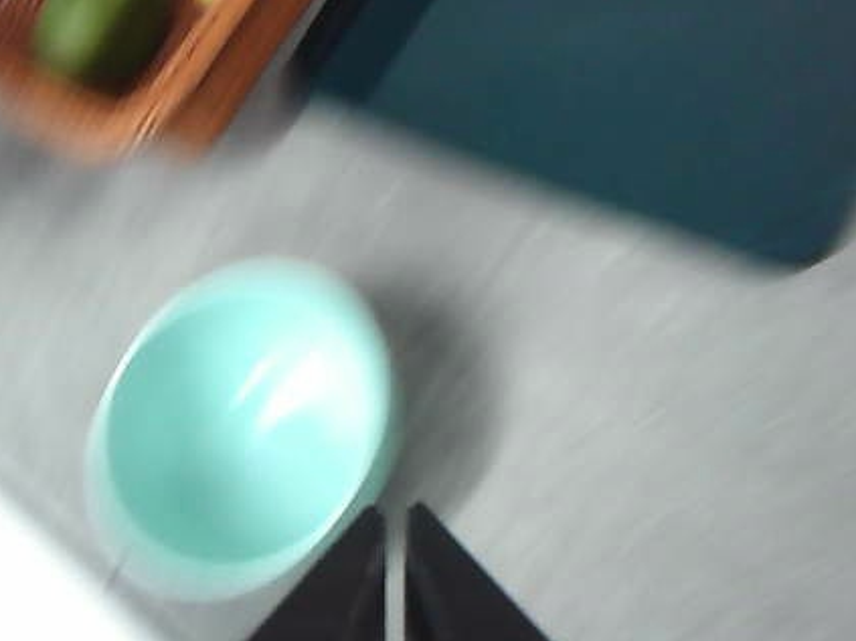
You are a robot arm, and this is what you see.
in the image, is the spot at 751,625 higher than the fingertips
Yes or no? No.
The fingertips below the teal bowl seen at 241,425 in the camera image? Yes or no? Yes.
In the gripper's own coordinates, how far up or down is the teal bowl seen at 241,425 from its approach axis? Down: 11.1 cm.
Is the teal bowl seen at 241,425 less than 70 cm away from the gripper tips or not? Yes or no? Yes.
